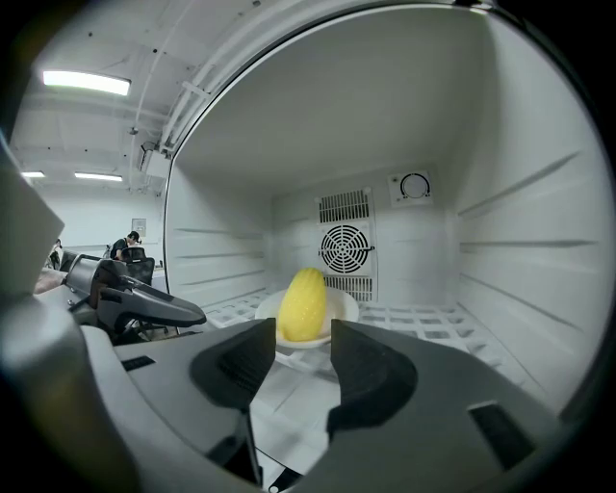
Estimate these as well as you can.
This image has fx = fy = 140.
### Check whether the distance from the camera to pixel (259,161) exceeds 26 centimetres.
no

### How far does the camera sit from pixel (173,230)? Use a full sentence.
Seen from the camera, pixel (173,230) lies at a depth of 16.5 centimetres.

### Which object, pixel (247,220) or the fan, has more distance to the camera? Use a full sentence.
Given pixel (247,220) and the fan, the farther one from the lens is pixel (247,220).

### Give a pixel on a grate, and its distance along the optical axis in centimetres.
(423,323), 12.7 centimetres

